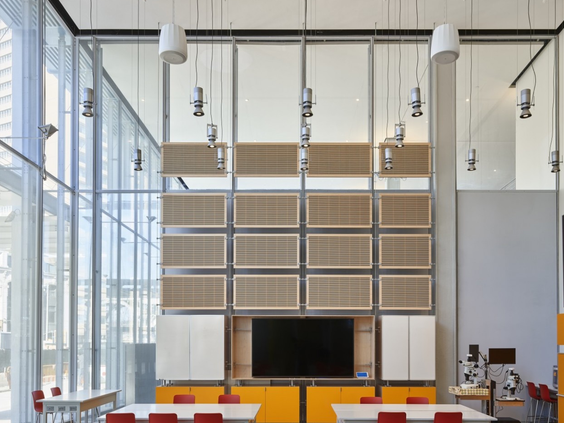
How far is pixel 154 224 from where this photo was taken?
1272 cm

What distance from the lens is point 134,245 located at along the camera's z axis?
12.7 meters

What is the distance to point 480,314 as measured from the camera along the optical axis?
39.2 feet

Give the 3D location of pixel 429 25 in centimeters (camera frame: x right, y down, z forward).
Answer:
(296, -372, 1248)

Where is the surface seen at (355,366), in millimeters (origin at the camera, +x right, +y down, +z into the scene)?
(1443, 3043, 11944)

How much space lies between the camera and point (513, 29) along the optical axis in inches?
500

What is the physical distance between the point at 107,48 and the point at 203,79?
216 cm

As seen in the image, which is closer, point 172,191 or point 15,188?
point 15,188

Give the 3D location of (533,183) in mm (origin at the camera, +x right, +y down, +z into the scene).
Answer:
(5094, -563, 12386)

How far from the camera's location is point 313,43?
42.5 feet

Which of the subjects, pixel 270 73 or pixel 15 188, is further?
pixel 270 73

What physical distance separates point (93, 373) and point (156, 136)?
16.2 feet

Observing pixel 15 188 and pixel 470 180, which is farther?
pixel 470 180

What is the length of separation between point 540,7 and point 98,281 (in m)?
10.1

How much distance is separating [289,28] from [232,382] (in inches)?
283

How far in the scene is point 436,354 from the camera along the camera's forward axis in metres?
11.8

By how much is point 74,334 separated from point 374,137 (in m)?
7.03

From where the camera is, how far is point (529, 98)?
9150 mm

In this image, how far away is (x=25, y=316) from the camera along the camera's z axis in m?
10.0

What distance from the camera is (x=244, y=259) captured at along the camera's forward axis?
1206 centimetres

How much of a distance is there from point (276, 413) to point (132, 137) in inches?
246
